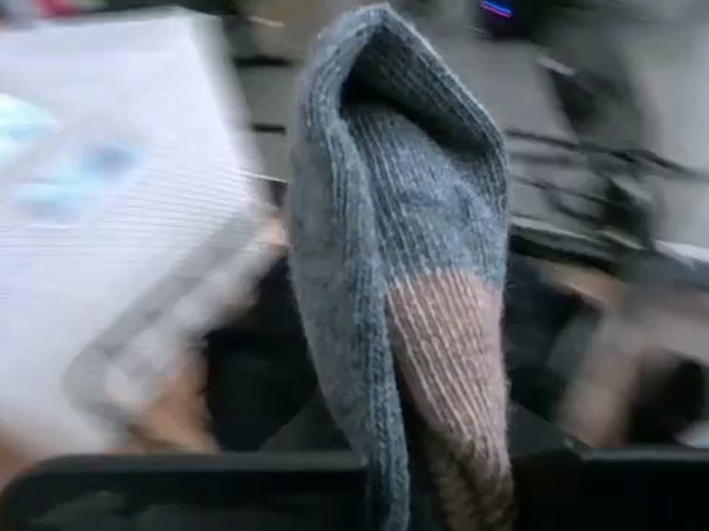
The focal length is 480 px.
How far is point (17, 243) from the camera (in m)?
0.263
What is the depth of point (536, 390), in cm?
31.7
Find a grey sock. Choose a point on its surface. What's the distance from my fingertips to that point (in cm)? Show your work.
Where the fingertips would meet: at (396, 348), depth ≈ 10.9 cm
Grey sock: at (404, 264), depth ≈ 7.9 cm
Ahead = object depth - fingertip depth = 7.9 - 10.9 = -3.0 cm
Right of the fingertips ≈ -0.2 cm
Down from the fingertips ≈ -1.9 cm
Straight-line distance = √(ahead² + right² + down²) = √((-3.0)² + (-0.2)² + (-1.9)²) = 3.6 cm
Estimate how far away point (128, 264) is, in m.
0.327
